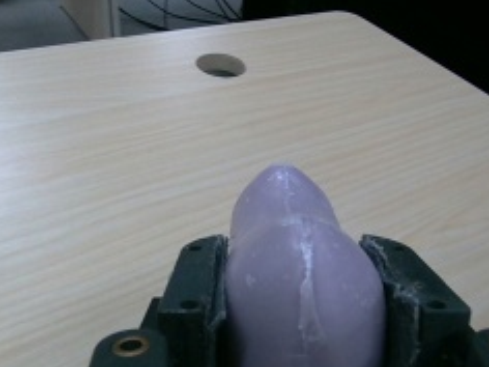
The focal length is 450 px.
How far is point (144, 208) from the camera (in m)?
0.302
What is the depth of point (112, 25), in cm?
182.8
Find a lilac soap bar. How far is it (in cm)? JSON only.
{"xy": [303, 332], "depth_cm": 7.1}
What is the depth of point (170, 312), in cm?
7.2
